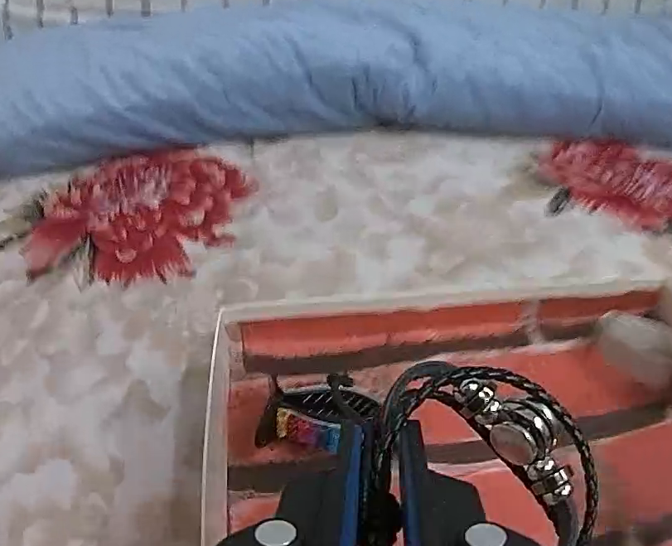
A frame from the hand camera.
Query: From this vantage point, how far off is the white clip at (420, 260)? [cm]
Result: This image doesn't seem to have a white clip in it.
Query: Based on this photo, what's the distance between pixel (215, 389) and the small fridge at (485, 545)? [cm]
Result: I can't tell, because I don't see any small fridge.
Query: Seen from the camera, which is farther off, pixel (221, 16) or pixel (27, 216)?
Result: pixel (221, 16)
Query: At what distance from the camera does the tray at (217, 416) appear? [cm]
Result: 26.1 cm
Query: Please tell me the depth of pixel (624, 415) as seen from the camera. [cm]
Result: 27.3 cm
